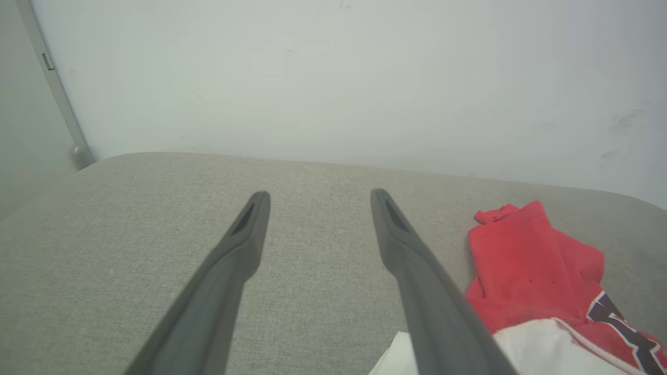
The surface at <97, 195> lies at roughly 13.0 inches from the camera.
The surface at <212, 100> lies at roughly 23.8 inches from the camera.
The surface at <227, 101> lies at roughly 23.8 inches from the camera.
The surface at <582, 26> lies at roughly 19.6 inches from the camera.
The surface at <117, 75> lies at roughly 22.8 inches from the camera.
